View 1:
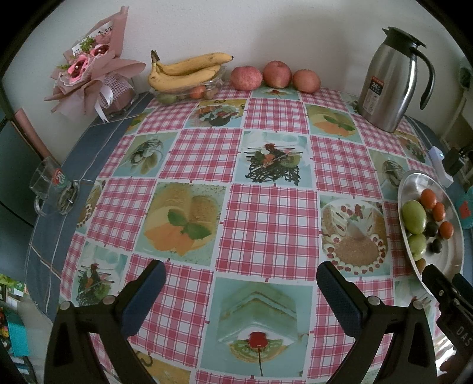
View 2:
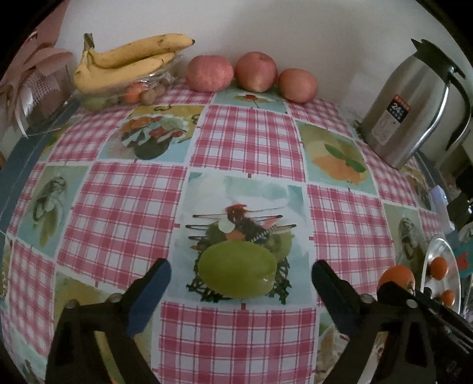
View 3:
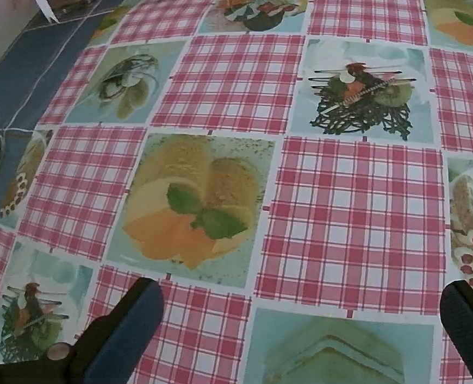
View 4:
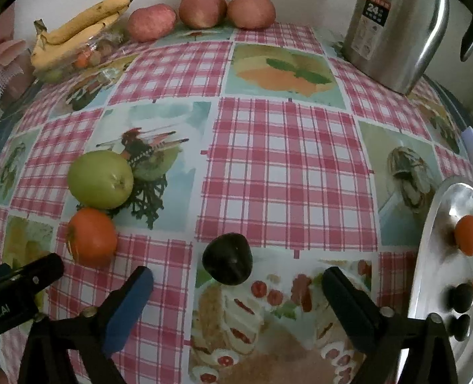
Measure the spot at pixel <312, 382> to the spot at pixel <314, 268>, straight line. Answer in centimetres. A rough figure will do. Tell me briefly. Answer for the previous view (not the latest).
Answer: Around 7 centimetres, point to point.
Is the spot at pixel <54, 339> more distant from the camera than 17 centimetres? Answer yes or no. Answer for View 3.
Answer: Yes.
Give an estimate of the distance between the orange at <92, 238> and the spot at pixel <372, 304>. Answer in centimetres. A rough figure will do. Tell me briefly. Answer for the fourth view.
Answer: Best guess: 14 centimetres.
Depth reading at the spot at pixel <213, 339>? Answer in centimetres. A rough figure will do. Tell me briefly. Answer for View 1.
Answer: 16 centimetres.
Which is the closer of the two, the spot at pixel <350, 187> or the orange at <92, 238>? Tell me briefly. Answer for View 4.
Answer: Should be the orange at <92, 238>.
